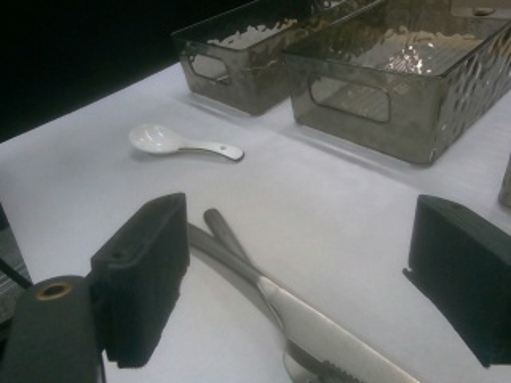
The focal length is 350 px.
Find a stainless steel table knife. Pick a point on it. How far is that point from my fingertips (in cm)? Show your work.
Where the fingertips would meet: pixel (295, 212), depth ≈ 11.2 cm
Stainless steel table knife: pixel (313, 332), depth ≈ 19.3 cm
Forward = object depth - fingertip depth = 19.3 - 11.2 = 8.1 cm
Right of the fingertips ≈ 1.7 cm
Down from the fingertips ≈ 7.2 cm
Total distance = √(forward² + right² + down²) = √(8.1² + 1.7² + 7.2²) = 11.0 cm
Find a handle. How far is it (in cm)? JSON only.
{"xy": [224, 149], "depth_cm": 35.1}
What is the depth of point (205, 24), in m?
0.455
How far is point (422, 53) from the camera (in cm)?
43.5
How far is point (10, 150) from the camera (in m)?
0.454
